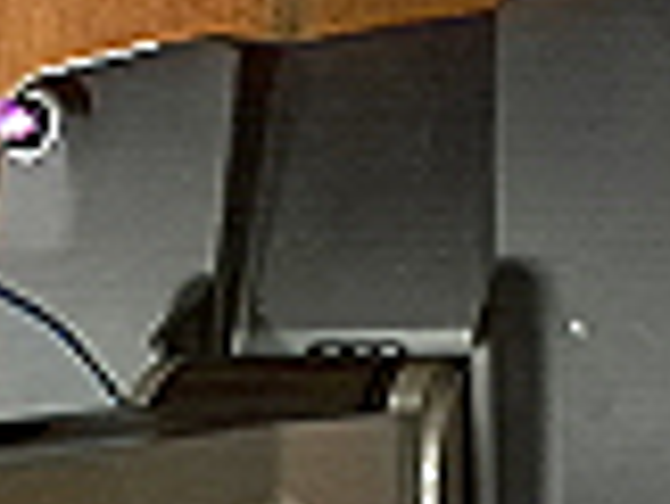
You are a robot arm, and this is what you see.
Q: Is the point at (x=599, y=95) more than 20 cm from where the picture was taken? True or false?
A: true
Q: Okay, how far behind the point at (x=335, y=78) does the point at (x=161, y=12) sit? Roughly is fine.
A: 40 cm
Q: What distance is the point at (x=500, y=342) from the camera at? Roughly is fine.
A: 39 cm
Q: What is the distance between the point at (x=599, y=95) and the point at (x=12, y=375), measured point to point? Roughly is fine.
A: 45 cm
Q: Give me the range from the camera to the point at (x=95, y=301). Roughly is fine.
A: 56 cm
Q: How far is the point at (x=12, y=375) from me, looking through this camera? Roughly is fine.
A: 58 cm
Q: How far do you reckon the point at (x=475, y=466) is from the point at (x=95, y=301)? Roughly is fine.
A: 31 cm
